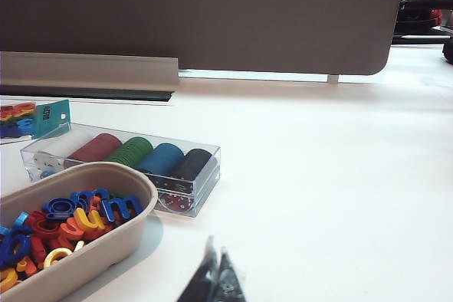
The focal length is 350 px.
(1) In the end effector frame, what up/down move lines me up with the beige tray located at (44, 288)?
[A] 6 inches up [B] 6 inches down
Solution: B
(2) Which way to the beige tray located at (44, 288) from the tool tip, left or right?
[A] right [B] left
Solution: B
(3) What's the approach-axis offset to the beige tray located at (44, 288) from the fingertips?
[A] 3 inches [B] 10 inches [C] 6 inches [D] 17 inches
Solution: A
